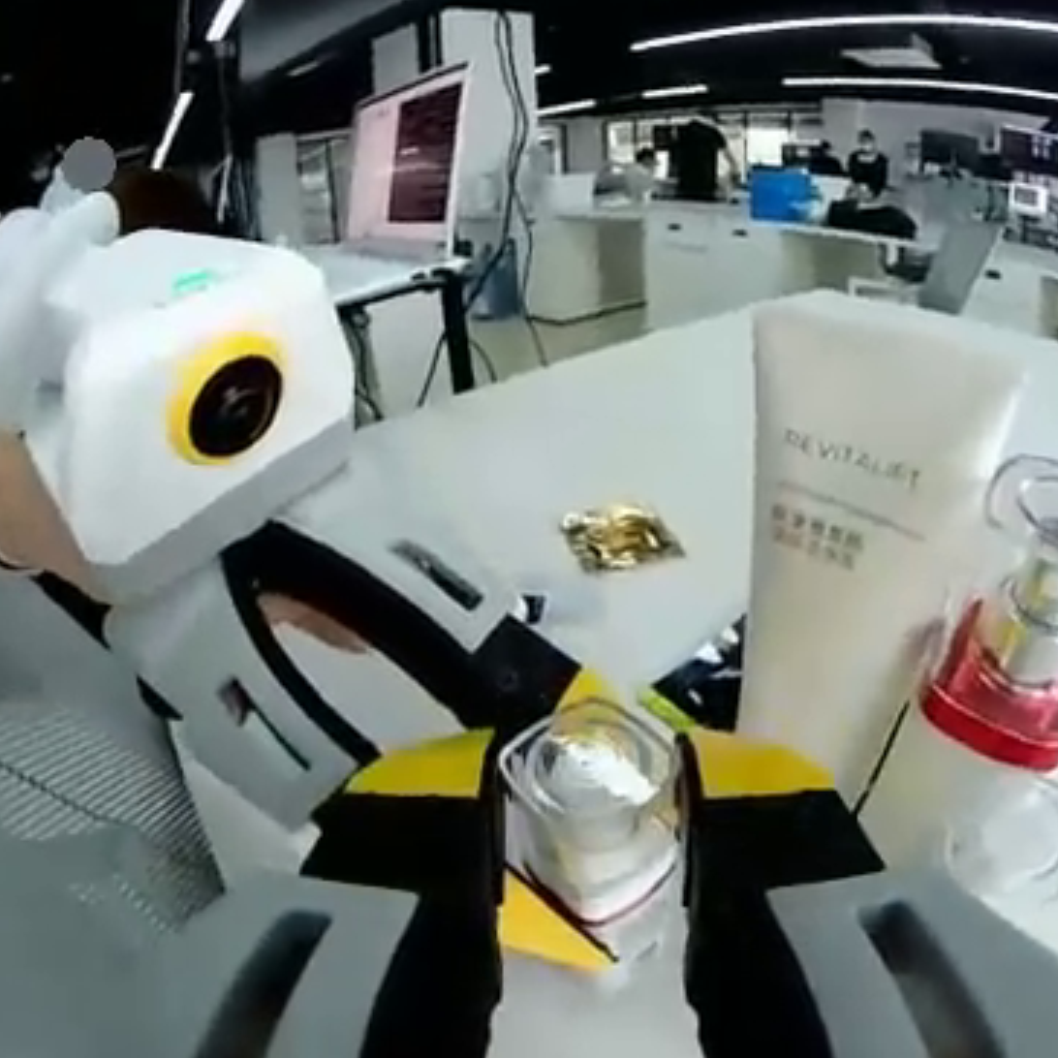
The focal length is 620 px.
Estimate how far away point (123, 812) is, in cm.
18.3
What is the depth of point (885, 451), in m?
0.112
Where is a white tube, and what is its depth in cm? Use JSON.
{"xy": [882, 420], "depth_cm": 11.1}
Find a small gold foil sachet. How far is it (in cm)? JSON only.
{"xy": [617, 536], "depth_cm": 39.0}
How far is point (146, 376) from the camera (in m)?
0.083
